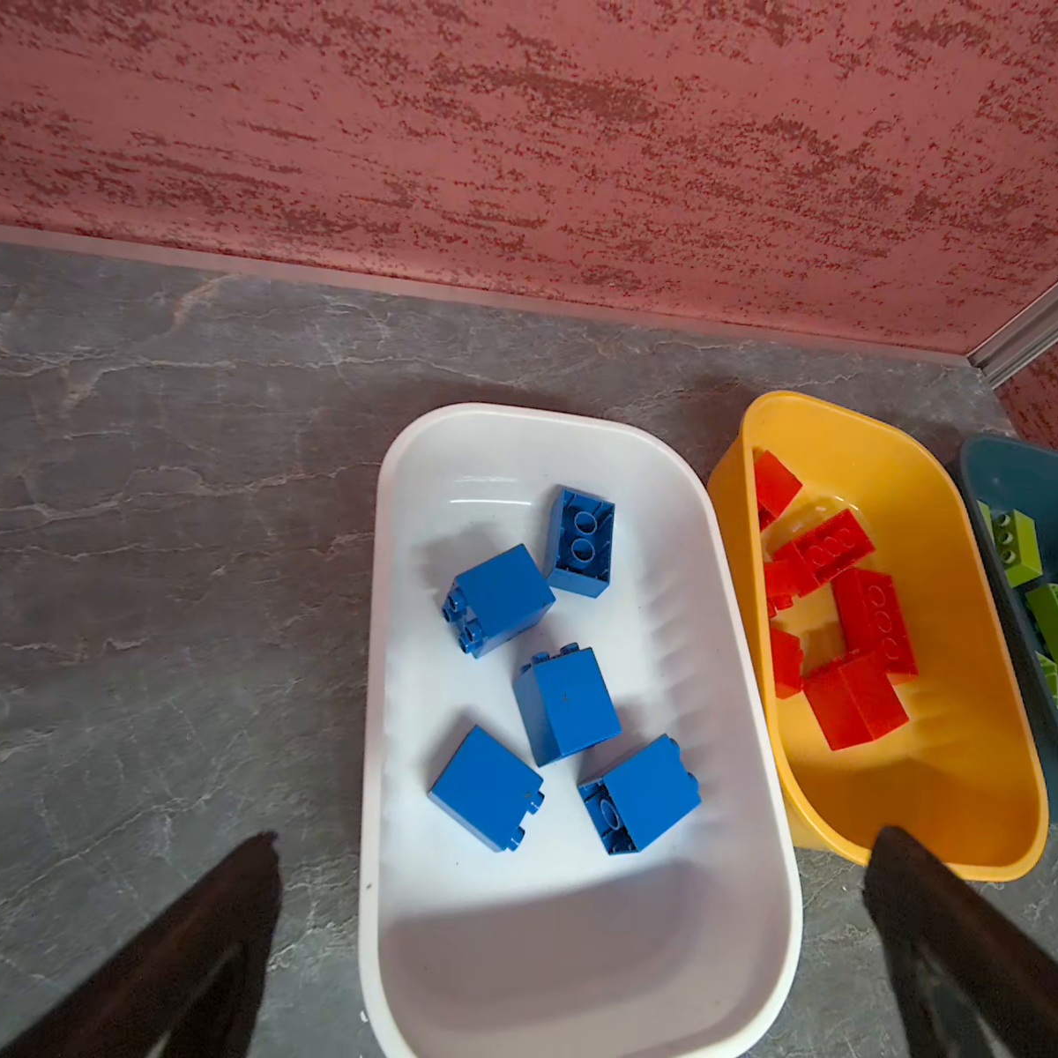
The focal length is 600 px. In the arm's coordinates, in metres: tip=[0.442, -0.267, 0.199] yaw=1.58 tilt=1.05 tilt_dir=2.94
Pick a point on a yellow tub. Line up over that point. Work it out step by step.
Yellow tub: pixel (948, 780)
Where the gripper would land: (416, 897)
Gap right in the picture ≈ 0.284 m
Gap up in the picture ≈ 0.051 m
Picture right, in the arm's axes = (cos(yaw), sin(yaw)) = (cos(1.58), sin(1.58)) = (-0.009, 1.000)
Picture up, in the arm's axes = (-sin(yaw), cos(yaw)) = (-1.000, -0.009)
Move = gap right × picture right + gap up × picture up = 0.284 × (-0.009, 1.000) + 0.051 × (-1.000, -0.009) = (-0.054, 0.284) m
Goal = tip + move = (0.442, -0.267) + (-0.054, 0.284) = (0.388, 0.017) m
Distance to move = √((-0.054)² + 0.284²) = 0.289 m
Already lined up (within 0.02 m)? 0.289 ≥ 0.02, so no
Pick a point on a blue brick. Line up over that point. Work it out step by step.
Blue brick: pixel (566, 707)
Where the gripper would land: (416, 897)
Gap right in the picture ≈ 0.052 m
Gap up in the picture ≈ 0.067 m
Picture right, in the arm's axes = (cos(yaw), sin(yaw)) = (cos(1.58), sin(1.58)) = (-0.009, 1.000)
Picture up, in the arm's axes = (-sin(yaw), cos(yaw)) = (-1.000, -0.009)
Move = gap right × picture right + gap up × picture up = 0.052 × (-0.009, 1.000) + 0.067 × (-1.000, -0.009) = (-0.067, 0.051) m
Goal = tip + move = (0.442, -0.267) + (-0.067, 0.051) = (0.375, -0.216) m
Distance to move = √((-0.067)² + 0.051²) = 0.084 m
Already lined up (within 0.02 m)? 0.084 ≥ 0.02, so no
